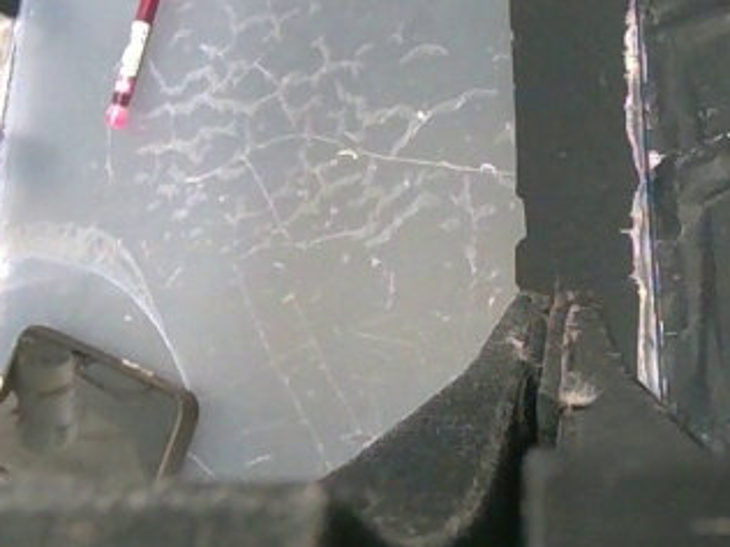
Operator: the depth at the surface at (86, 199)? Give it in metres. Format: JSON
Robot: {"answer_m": 0.589}
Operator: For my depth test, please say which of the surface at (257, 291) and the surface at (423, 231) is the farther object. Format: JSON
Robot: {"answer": "surface at (257, 291)"}
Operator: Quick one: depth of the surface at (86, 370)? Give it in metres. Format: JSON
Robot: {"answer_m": 0.535}
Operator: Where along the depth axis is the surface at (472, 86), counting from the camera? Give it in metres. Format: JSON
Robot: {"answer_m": 0.410}
